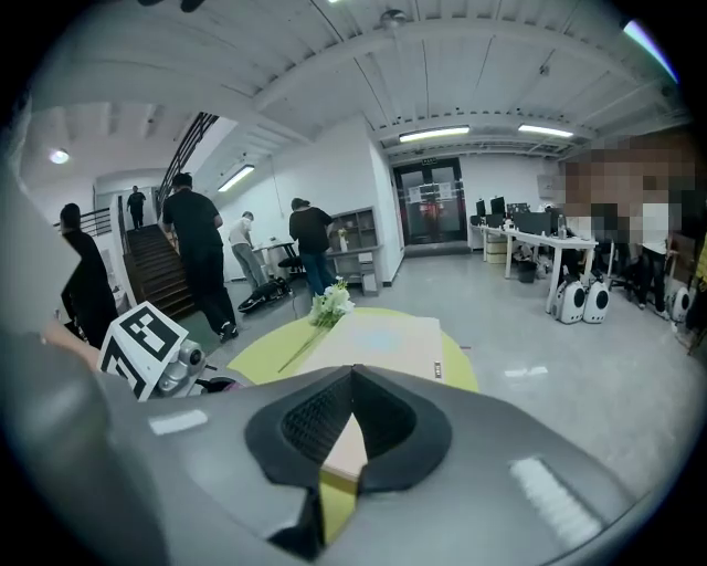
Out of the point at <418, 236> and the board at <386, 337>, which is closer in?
the board at <386, 337>

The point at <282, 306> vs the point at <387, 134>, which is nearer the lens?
the point at <282, 306>

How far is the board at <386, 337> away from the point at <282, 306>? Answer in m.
1.95m

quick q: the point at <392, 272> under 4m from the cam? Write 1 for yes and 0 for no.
1

